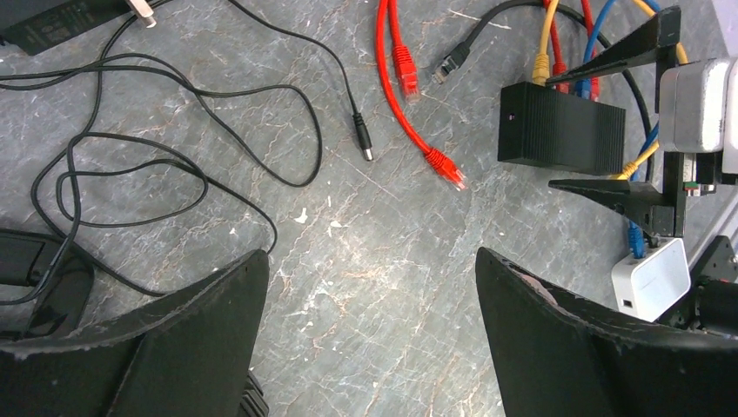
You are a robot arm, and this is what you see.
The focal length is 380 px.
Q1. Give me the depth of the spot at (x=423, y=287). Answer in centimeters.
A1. Approx. 30.6 cm.

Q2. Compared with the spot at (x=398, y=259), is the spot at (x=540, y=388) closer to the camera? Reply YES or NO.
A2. YES.

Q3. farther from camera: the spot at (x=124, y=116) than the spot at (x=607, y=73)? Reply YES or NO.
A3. NO.

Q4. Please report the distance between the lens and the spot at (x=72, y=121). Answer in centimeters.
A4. Approx. 20.5 cm.

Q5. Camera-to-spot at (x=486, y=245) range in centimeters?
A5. Approx. 33.3 cm.

